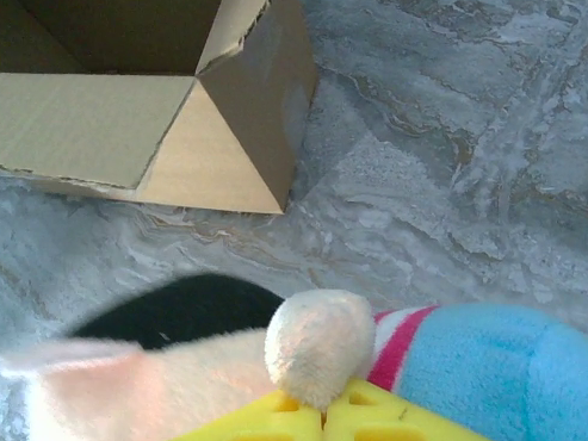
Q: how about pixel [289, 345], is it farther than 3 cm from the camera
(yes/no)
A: yes
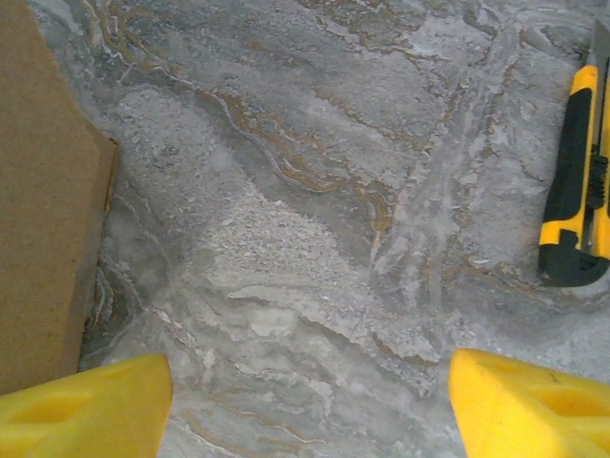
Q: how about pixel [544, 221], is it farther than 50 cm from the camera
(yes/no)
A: no
